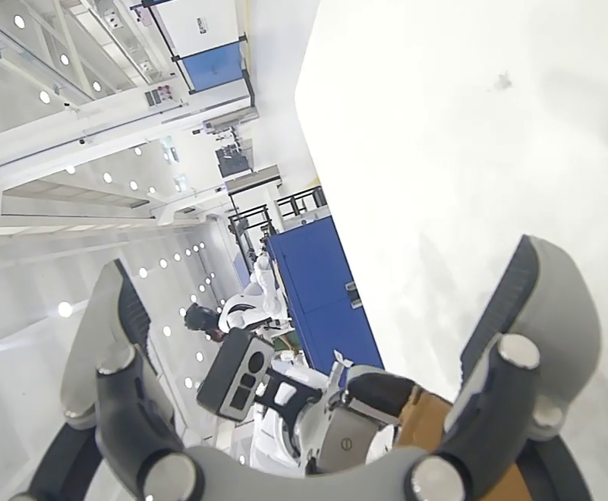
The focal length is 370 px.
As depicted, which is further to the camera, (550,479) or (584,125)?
(584,125)

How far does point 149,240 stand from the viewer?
702.4 centimetres

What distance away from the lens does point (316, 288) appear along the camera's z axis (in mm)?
1353

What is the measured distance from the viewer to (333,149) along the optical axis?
0.55 m

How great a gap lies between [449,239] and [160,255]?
7310 millimetres

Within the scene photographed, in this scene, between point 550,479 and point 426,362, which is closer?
point 550,479

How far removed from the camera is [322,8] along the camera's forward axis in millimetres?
390

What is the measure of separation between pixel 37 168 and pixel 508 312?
5570 mm

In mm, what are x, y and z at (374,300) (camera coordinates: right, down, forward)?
(124, 82, 597)

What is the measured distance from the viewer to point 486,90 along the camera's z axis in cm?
20.6

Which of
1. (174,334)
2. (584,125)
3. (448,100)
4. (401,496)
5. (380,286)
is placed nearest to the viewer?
(401,496)

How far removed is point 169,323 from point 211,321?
192.45 inches

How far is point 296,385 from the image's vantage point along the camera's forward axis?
35.5cm

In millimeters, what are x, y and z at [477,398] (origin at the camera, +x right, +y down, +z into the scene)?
(35, 29, 72)

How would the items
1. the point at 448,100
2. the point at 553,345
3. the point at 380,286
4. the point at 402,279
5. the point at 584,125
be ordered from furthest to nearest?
the point at 380,286
the point at 402,279
the point at 448,100
the point at 584,125
the point at 553,345

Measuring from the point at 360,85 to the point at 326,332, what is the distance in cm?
110.1

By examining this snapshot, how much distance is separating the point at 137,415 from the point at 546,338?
0.09m

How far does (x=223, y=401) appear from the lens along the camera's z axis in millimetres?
304

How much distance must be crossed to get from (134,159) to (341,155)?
7.09m

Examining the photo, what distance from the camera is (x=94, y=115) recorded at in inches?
192.71

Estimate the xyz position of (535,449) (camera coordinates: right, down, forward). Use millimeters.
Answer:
(51, 44, 79)

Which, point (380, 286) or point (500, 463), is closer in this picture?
point (500, 463)

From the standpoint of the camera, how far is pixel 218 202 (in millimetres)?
6791
